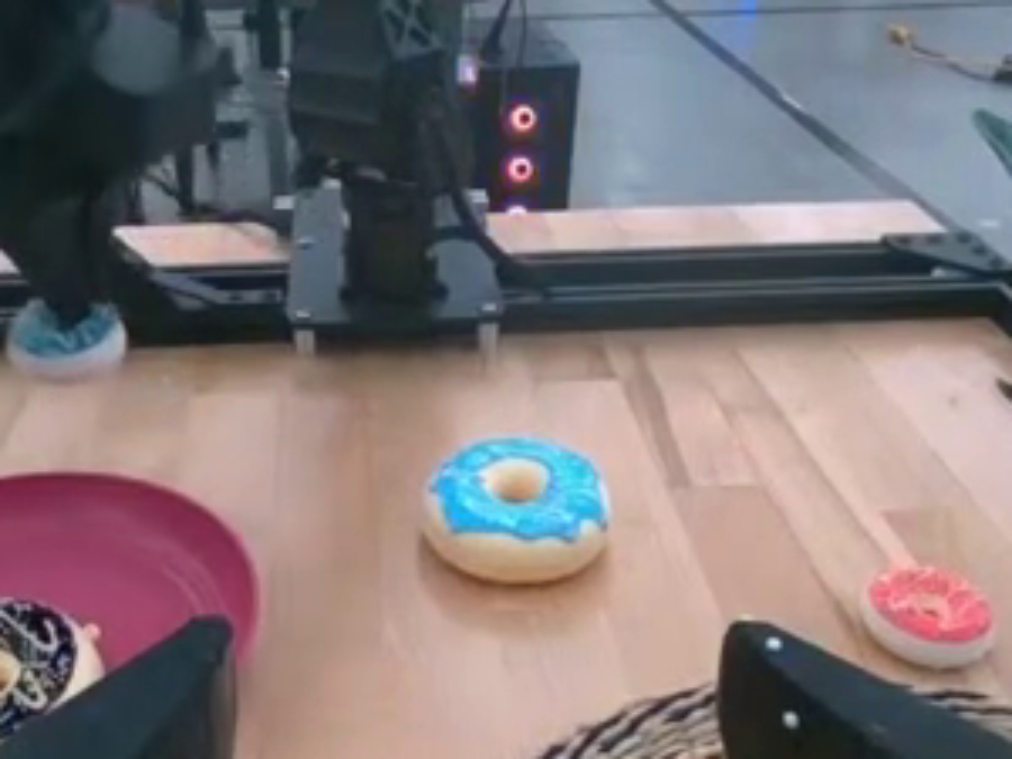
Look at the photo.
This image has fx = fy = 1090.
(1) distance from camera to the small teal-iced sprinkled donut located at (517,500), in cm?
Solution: Approx. 48.8 cm
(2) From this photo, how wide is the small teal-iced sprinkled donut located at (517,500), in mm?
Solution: Approx. 79 mm
